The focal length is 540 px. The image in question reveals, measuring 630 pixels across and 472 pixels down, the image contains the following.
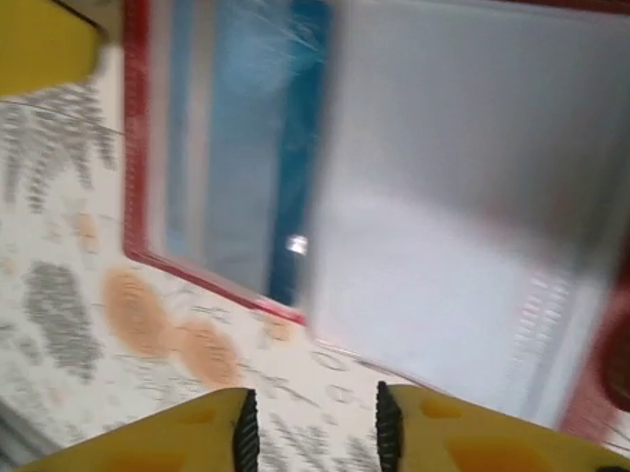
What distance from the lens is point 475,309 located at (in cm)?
13.9

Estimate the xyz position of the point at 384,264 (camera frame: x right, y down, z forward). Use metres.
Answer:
(0.019, 0.008, 0.149)

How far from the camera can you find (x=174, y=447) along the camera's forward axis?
2.81 inches

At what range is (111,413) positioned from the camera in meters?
0.26

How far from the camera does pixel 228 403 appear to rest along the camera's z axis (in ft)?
0.27

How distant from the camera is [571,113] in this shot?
112 mm

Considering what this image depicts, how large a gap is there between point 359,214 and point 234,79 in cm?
5.1

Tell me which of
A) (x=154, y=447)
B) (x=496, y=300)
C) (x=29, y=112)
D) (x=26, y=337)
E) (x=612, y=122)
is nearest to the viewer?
(x=154, y=447)

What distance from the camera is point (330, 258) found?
15.9 centimetres

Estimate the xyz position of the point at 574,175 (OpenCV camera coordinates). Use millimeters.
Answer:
(56, -13, 116)

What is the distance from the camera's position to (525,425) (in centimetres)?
7.4

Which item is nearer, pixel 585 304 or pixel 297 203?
pixel 585 304

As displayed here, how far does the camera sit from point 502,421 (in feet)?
0.25

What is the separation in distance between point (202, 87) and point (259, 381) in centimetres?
10.3

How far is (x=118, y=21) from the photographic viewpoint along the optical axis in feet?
0.58

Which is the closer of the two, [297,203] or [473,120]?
[473,120]

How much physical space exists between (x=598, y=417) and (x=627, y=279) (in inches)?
1.43

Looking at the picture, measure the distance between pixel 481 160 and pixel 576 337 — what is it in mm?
47

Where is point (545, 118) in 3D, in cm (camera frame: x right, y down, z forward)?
(5.0, -2.6, 11.5)

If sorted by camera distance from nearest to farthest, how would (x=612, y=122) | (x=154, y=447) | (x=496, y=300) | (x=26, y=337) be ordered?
(x=154, y=447) → (x=612, y=122) → (x=496, y=300) → (x=26, y=337)

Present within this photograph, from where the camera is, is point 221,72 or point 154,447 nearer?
point 154,447

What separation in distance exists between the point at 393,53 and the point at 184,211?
91 mm

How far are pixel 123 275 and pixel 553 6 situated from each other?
0.590 feet
